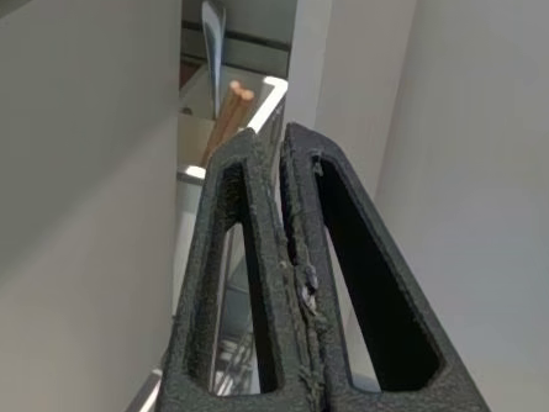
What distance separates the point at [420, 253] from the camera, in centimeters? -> 92.5cm
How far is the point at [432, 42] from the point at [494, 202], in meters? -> 0.189m
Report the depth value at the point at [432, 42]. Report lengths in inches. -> 30.8in
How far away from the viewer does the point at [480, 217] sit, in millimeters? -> 876mm
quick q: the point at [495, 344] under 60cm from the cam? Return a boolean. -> false
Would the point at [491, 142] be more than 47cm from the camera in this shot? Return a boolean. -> true
